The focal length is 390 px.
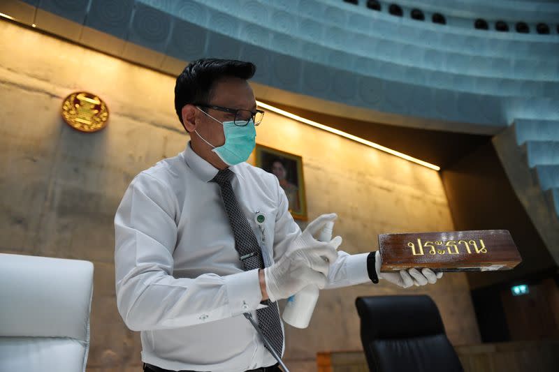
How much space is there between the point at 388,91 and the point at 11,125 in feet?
11.7

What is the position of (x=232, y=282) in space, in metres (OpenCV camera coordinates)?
(-0.10, 0.21, 0.82)

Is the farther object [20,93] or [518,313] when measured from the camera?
[518,313]

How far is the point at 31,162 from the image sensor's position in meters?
2.64

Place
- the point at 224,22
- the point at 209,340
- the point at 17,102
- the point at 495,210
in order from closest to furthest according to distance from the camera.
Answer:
the point at 209,340 < the point at 17,102 < the point at 224,22 < the point at 495,210

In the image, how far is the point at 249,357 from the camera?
3.28 feet

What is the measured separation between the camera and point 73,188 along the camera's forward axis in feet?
8.97

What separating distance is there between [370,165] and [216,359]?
4058mm

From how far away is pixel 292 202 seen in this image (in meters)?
3.79

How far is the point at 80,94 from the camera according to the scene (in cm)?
297

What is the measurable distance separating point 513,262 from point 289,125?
339cm

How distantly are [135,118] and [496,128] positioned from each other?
13.1 ft

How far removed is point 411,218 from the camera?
15.8 feet

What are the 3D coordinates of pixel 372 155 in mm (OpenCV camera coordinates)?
(1165, -378, 4852)

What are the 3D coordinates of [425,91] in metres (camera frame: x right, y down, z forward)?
(1.69, -1.10, 4.47)

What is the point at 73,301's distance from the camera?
1.00m

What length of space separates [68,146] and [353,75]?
2.90 meters

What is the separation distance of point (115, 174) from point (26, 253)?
32.0 inches

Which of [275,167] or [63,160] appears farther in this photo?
[275,167]

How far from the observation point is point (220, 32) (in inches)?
147

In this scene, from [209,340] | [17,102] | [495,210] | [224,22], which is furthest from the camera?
[495,210]

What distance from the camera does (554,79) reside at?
5.07m
